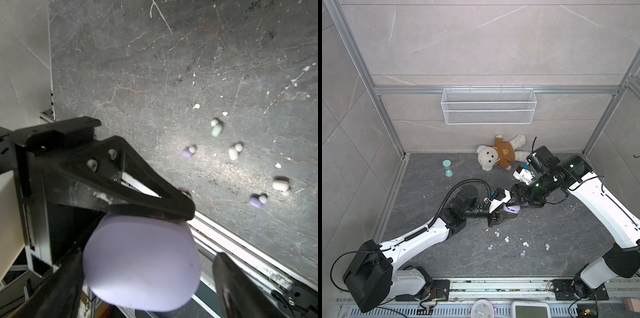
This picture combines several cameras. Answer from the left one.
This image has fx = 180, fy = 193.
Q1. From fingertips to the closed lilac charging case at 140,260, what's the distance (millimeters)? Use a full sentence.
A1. The closed lilac charging case at 140,260 is located 11 millimeters from the end effector's fingertips.

